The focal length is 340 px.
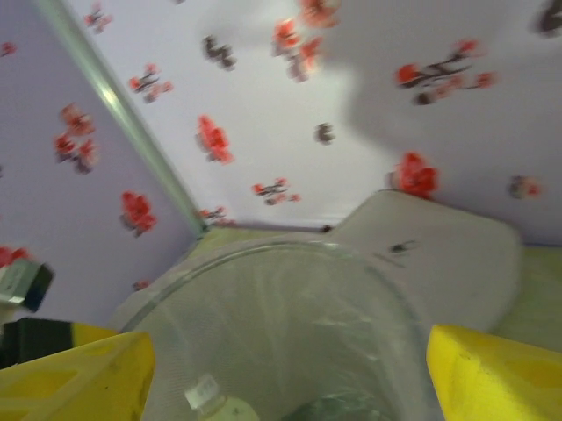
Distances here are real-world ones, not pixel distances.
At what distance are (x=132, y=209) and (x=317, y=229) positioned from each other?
453mm

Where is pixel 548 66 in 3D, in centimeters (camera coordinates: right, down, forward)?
(31.0, -17.0, 39.6)

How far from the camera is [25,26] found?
645mm

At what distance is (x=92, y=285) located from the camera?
29.92 inches

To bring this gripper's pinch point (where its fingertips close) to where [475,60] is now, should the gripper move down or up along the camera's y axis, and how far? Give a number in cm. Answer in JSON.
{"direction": "up", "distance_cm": 22.7}

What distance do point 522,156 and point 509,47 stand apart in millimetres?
153

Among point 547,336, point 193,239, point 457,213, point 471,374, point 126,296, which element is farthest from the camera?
point 193,239

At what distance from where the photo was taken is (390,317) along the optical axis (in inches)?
9.23

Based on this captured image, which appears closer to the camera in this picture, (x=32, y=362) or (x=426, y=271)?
(x=32, y=362)

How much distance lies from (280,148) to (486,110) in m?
0.355

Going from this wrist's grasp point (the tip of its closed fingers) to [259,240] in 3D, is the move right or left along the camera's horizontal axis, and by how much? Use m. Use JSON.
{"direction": "left", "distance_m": 0.024}

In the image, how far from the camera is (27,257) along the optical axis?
2.162 feet

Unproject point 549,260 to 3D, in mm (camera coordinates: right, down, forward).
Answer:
(394, 73, 502)

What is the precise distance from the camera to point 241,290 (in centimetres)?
33.5

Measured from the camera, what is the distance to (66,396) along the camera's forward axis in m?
0.061

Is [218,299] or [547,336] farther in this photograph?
[547,336]

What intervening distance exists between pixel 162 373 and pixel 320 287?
0.163 meters

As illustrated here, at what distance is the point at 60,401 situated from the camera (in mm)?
59

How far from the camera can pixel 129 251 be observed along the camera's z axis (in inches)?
32.66

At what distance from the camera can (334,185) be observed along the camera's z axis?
672 mm

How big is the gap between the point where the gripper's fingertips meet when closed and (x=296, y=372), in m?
0.330

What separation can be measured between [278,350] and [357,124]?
0.374 meters

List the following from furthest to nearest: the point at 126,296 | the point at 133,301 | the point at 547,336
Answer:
the point at 126,296 → the point at 547,336 → the point at 133,301

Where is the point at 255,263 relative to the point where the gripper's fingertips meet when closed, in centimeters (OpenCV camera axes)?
(-2.8, 1.3, 22.7)

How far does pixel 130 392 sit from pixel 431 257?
1.509 ft

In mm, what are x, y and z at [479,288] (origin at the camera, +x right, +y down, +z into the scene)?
(237, 93, 410)
